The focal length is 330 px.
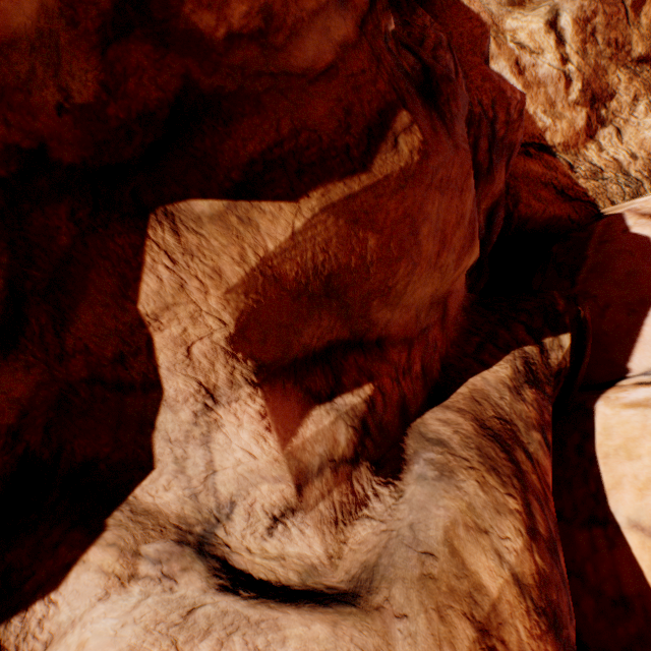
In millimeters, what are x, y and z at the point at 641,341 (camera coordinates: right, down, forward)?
(5477, 273, 5645)

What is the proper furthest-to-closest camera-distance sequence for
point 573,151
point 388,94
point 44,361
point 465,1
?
point 573,151, point 465,1, point 388,94, point 44,361

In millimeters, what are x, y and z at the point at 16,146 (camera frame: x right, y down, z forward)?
(-2132, -1233, 2248)

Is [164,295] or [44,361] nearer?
[164,295]

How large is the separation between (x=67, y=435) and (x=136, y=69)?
2624 mm

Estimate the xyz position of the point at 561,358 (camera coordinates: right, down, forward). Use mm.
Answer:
(3003, 420, 4133)

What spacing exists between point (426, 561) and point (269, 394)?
4.31 ft

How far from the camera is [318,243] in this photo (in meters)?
2.60

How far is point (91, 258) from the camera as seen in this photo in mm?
2447

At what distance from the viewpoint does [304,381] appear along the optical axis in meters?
2.49

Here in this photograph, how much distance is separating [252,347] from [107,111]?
194cm

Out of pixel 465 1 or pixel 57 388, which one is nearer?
pixel 57 388

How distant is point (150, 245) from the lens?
2398 mm

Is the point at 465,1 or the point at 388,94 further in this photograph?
the point at 465,1

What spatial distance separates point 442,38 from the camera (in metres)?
4.70

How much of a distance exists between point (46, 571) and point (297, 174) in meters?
3.06

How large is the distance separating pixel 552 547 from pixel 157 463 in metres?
2.66

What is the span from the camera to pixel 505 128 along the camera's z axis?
613 cm

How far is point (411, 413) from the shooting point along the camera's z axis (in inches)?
120

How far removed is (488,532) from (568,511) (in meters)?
3.04

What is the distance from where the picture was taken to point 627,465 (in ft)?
12.3

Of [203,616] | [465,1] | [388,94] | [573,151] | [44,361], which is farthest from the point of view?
[573,151]

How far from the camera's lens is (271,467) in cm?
211
